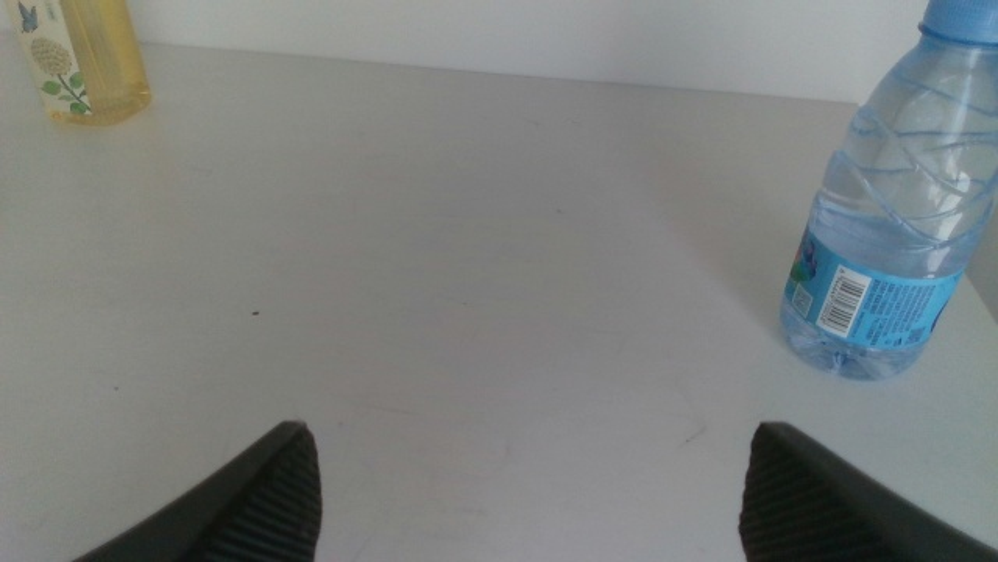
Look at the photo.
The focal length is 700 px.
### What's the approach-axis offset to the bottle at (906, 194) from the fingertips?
0.173m

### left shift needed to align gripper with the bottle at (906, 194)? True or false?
False

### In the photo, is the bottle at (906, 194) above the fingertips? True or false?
True

